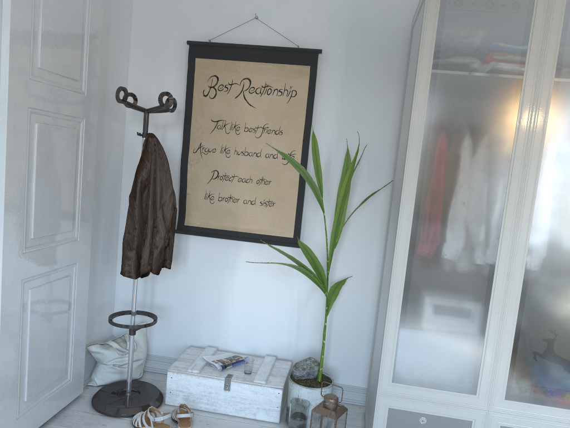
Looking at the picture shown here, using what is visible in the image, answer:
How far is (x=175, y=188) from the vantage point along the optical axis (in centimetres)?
301

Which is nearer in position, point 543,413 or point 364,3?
point 543,413

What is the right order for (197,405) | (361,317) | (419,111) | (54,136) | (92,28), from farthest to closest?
(361,317) > (197,405) > (92,28) > (54,136) > (419,111)

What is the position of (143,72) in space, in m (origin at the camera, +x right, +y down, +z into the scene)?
(-0.85, -0.91, 2.97)

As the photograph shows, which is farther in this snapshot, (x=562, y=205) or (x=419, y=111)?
(x=562, y=205)

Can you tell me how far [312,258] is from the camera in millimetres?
2369

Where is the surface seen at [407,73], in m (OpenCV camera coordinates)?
(0.64, -0.78, 2.58)

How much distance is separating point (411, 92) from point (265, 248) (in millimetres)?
1254

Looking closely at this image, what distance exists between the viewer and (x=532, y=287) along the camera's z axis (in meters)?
3.83

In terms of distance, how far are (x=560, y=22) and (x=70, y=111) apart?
2126mm

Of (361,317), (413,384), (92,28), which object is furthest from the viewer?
(413,384)

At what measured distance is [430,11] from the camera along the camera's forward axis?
201 cm

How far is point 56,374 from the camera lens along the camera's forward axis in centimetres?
243

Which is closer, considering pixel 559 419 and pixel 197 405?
pixel 559 419

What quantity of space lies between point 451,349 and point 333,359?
1497 millimetres

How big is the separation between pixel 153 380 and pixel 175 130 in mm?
1511

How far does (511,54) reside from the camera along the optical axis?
174 inches

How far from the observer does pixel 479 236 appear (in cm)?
412

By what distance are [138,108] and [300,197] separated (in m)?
1.01

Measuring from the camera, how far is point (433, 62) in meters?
5.12

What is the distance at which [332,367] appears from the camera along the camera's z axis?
2977mm

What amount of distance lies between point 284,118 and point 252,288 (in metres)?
1.03

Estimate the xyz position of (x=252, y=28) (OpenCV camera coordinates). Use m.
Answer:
(-0.18, -1.12, 2.85)
